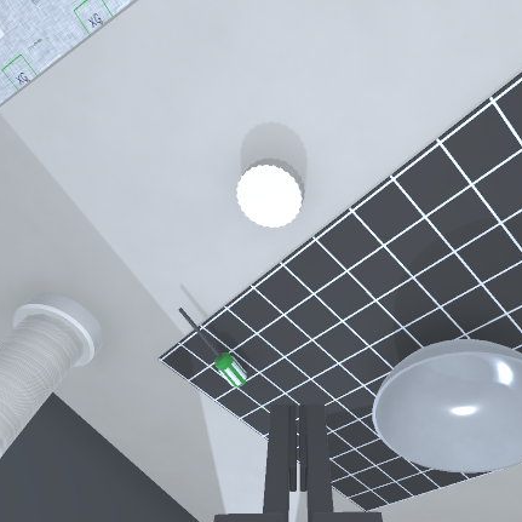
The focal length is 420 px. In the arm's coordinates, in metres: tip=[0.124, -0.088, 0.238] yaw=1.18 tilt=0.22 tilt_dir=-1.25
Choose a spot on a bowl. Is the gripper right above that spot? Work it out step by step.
Bowl: at (469, 407)
Where the gripper would land: (344, 183)
Error right in the image ≈ 0.144 m
Error up in the image ≈ -0.229 m
Image right, in the arm's axes = (cos(yaw), sin(yaw)) = (cos(1.18), sin(1.18)) = (0.381, 0.925)
Image up, in the arm's axes = (-sin(yaw), cos(yaw)) = (-0.925, 0.381)
Move = error right × image right + error up × image up = 0.144 × (0.381, 0.925) + (-0.229) × (-0.925, 0.381) = (0.267, 0.046) m
Target = tip + move = (0.124, -0.088) + (0.267, 0.046) = (0.391, -0.042) m
Length of the move = √(0.267² + 0.046²) = 0.271 m
Lined up (within 0.02 m)? 0.271 ≥ 0.02, so no
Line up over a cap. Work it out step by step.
Cap: at (270, 193)
Where the gripper would land: (344, 183)
Error right in the image ≈ -0.055 m
Error up in the image ≈ -0.006 m
Image right, in the arm's axes = (cos(yaw), sin(yaw)) = (cos(1.18), sin(1.18)) = (0.381, 0.925)
Image up, in the arm's axes = (-sin(yaw), cos(yaw)) = (-0.925, 0.381)
Move = error right × image right + error up × image up = -0.055 × (0.381, 0.925) + (-0.006) × (-0.925, 0.381) = (-0.015, -0.053) m
Target = tip + move = (0.124, -0.088) + (-0.015, -0.053) = (0.109, -0.141) m
Length of the move = √((-0.015)² + (-0.053)²) = 0.055 m
Lined up before the move (within 0.02 m)? 0.055 ≥ 0.02, so no
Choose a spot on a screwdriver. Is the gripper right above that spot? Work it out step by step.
Screwdriver: at (222, 360)
Where the gripper would land: (344, 183)
Error right in the image ≈ -0.114 m
Error up in the image ≈ -0.192 m
Image right, in the arm's axes = (cos(yaw), sin(yaw)) = (cos(1.18), sin(1.18)) = (0.381, 0.925)
Image up, in the arm's axes = (-sin(yaw), cos(yaw)) = (-0.925, 0.381)
Move = error right × image right + error up × image up = -0.114 × (0.381, 0.925) + (-0.192) × (-0.925, 0.381) = (0.134, -0.179) m
Target = tip + move = (0.124, -0.088) + (0.134, -0.179) = (0.258, -0.267) m
Length of the move = √(0.134² + (-0.179)²) = 0.224 m
Lined up (within 0.02 m)? 0.224 ≥ 0.02, so no
